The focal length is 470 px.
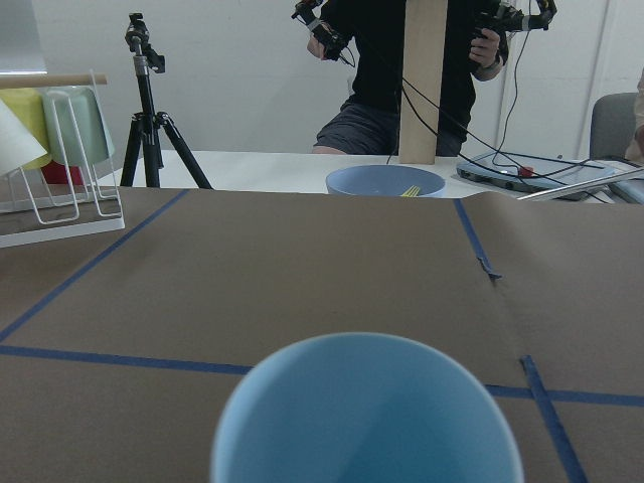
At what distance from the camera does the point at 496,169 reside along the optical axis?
106.3 cm

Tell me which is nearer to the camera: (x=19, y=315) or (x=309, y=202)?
(x=19, y=315)

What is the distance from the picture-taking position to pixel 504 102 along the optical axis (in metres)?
2.338

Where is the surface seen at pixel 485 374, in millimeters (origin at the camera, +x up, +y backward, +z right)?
(-90, -323, 112)

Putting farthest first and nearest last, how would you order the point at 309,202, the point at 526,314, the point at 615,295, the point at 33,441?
1. the point at 309,202
2. the point at 615,295
3. the point at 526,314
4. the point at 33,441

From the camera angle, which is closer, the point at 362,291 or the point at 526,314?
the point at 526,314

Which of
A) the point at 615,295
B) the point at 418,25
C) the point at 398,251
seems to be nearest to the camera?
the point at 615,295

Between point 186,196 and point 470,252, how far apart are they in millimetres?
406

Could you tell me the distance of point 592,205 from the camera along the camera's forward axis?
638mm

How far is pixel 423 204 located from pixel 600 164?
0.692 meters

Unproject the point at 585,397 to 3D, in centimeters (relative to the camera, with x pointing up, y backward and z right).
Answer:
(-10.0, -30.2, 17.0)

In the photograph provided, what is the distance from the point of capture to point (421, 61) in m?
1.144

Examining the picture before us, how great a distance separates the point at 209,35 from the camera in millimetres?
2314

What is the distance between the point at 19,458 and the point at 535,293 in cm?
40.5

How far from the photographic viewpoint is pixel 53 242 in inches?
20.98

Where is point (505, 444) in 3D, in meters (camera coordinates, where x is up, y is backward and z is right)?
(-0.065, -0.152, 0.060)

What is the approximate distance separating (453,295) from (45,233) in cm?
45.2

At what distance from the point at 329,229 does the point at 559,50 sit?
2189 millimetres

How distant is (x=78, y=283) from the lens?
0.446m

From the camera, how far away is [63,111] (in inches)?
20.98

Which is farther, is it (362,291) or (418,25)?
(418,25)

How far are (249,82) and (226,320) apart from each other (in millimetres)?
2212

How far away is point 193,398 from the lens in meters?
0.303
